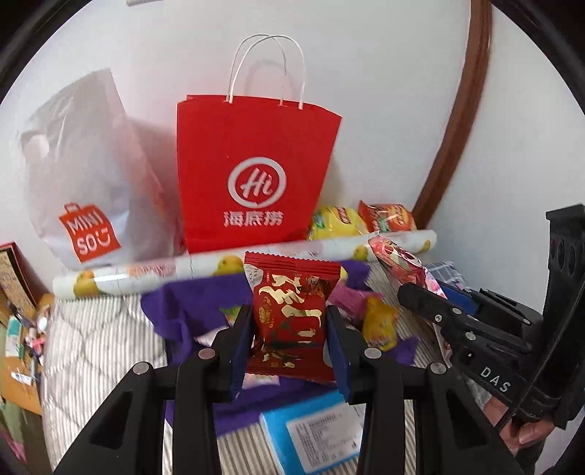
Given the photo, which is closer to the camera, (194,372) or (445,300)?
(194,372)

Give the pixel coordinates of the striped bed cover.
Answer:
(98, 339)

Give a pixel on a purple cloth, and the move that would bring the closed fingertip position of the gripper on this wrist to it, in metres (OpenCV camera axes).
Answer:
(175, 307), offset (-0.163, 0.042, 0.157)

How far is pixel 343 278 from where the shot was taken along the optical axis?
35.0 cm

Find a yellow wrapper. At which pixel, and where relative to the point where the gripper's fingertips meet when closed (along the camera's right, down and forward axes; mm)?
(380, 325), offset (123, 61, 142)

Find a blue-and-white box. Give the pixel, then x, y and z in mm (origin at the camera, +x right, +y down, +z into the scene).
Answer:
[311, 434], at (23, 181, 170)

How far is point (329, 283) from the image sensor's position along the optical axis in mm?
121

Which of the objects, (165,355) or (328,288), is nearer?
(328,288)

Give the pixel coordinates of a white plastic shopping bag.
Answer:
(91, 175)

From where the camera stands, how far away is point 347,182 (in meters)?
0.52

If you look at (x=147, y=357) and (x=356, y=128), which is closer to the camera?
(x=147, y=357)

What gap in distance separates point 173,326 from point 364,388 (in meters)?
0.26

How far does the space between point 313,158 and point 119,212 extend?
0.942 feet

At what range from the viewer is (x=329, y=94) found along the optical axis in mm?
346

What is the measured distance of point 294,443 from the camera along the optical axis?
0.531ft

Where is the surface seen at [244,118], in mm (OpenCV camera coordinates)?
(-55, -169, 240)

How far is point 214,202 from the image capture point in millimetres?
314

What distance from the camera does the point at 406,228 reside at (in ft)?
1.82

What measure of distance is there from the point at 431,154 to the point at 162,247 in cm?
73.0

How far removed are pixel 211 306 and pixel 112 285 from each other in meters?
0.17

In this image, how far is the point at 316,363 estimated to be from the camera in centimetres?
10.6

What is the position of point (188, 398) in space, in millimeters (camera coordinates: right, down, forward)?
(-30, 44, 53)
